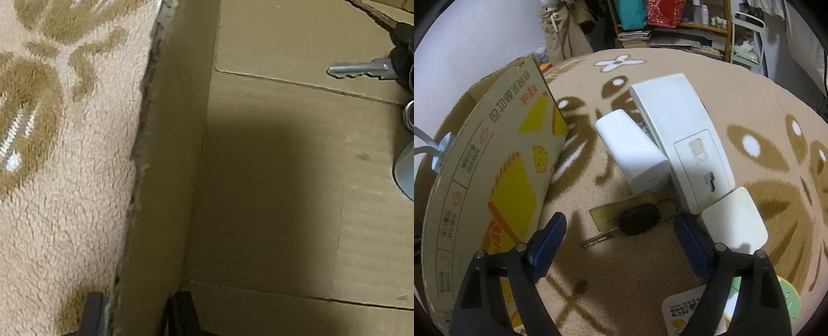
What depth would a depth sensor at the camera report for the spot at column 225, row 193? A rough figure will do. -> Maybe 17cm.
Does the camera see the spot at column 64, row 54 at a greater distance than the open cardboard box at column 328, row 183? Yes or no? -> Yes
What depth does the camera see the spot at column 395, row 322 at? A rough figure will do. -> 15cm from the camera.
Please verify whether the lens is less than 7.1cm from the spot at column 218, row 148. Yes or no? -> No
